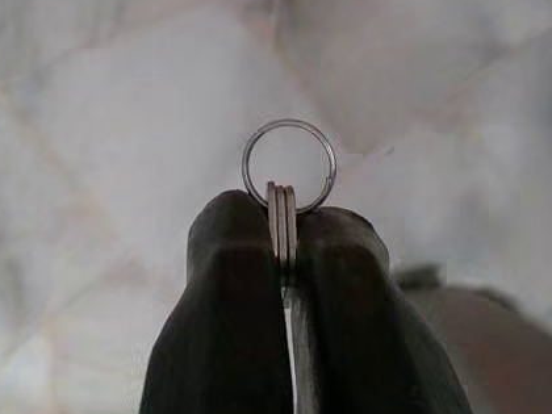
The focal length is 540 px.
What's the depth of the point at (439, 9) in this frame? Report lengths in cm. Answer in JSON.
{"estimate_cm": 65.7}
Give the depth of the point at (325, 0) relative to the camera. Report lengths in cm. Answer in JSON.
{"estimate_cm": 65.6}
Find the depth of the point at (476, 184). Report lengths in cm. Answer in JSON.
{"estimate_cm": 66.4}
